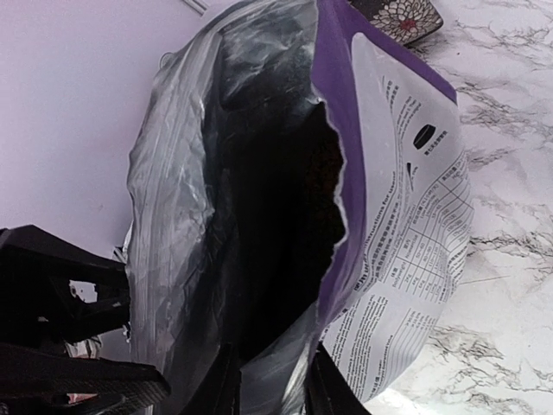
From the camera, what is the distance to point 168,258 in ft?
0.33

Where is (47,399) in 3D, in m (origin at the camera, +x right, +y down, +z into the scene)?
(-0.091, 0.080, 0.079)

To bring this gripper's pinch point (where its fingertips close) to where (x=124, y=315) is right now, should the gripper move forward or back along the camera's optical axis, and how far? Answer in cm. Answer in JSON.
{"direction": "forward", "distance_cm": 3.0}

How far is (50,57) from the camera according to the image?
19.94 inches

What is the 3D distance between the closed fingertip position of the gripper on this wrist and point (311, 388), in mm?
22

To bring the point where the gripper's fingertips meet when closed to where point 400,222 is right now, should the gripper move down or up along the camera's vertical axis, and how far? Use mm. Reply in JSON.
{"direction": "up", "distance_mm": 42}

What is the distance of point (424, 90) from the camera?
140 millimetres

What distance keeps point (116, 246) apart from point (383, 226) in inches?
31.29

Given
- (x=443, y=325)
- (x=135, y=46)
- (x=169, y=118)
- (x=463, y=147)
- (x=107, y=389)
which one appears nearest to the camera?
(x=107, y=389)

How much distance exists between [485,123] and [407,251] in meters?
0.24

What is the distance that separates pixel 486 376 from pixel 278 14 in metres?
0.36

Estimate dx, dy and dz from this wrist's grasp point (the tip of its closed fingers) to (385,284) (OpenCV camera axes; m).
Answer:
(0.072, -0.002, 0.080)

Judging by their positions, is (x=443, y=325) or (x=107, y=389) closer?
(x=107, y=389)

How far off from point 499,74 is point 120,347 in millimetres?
946

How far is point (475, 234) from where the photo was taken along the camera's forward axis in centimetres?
26.9

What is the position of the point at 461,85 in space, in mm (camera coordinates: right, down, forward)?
(251, -156, 311)

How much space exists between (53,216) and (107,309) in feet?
2.22

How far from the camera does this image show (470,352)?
0.24 meters

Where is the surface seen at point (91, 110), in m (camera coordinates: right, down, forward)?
(-0.440, -0.234, 0.621)

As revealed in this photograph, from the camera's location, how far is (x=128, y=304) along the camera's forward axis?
12.2cm

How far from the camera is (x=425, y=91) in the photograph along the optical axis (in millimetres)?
141

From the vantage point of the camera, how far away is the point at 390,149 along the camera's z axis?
133 millimetres

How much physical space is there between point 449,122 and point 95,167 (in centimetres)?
75.7

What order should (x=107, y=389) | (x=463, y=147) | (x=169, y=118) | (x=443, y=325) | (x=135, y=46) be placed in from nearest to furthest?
(x=107, y=389), (x=169, y=118), (x=463, y=147), (x=443, y=325), (x=135, y=46)

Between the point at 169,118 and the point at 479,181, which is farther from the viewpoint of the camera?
the point at 479,181

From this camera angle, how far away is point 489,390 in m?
0.21

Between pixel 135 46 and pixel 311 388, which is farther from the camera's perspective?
pixel 135 46
